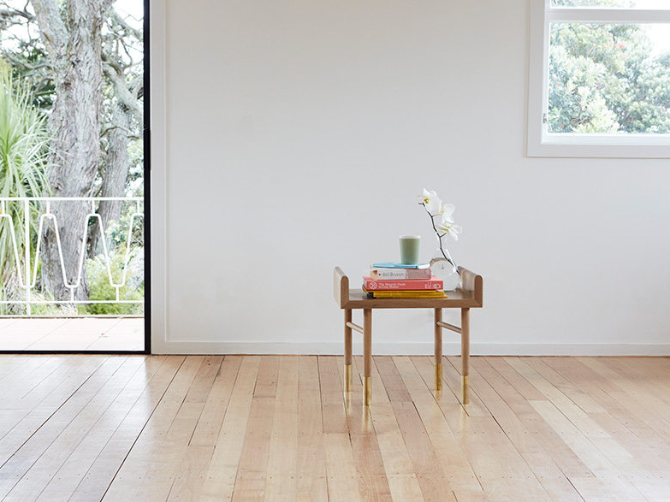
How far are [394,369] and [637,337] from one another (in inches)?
52.2

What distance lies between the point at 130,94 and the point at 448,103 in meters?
3.16

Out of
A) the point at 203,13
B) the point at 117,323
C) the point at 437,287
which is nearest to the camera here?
the point at 437,287

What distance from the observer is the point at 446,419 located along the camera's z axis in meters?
2.44

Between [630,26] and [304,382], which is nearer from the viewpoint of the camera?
[304,382]

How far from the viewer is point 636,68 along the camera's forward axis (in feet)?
11.5

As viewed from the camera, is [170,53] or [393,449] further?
[170,53]

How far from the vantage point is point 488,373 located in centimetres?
313

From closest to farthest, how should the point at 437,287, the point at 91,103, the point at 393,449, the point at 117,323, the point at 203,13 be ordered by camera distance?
the point at 393,449 < the point at 437,287 < the point at 203,13 < the point at 117,323 < the point at 91,103

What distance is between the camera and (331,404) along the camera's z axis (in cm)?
264

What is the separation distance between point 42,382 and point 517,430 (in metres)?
1.97

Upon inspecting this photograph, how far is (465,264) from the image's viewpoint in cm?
344

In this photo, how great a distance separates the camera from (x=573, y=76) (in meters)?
3.48

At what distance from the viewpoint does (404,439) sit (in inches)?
87.7

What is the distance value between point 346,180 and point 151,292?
1.15 m

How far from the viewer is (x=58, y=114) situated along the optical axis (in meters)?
5.44

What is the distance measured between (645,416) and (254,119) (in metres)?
2.18

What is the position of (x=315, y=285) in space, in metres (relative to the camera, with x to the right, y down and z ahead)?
(-0.10, 0.17, 3.45)

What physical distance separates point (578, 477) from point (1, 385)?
2.30 metres

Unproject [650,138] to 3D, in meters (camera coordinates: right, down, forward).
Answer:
(1.62, -0.57, 3.48)

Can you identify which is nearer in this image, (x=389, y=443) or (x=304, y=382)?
(x=389, y=443)

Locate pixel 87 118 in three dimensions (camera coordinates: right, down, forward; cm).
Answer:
(-201, -108, 549)

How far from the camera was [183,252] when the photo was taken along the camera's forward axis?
3430mm
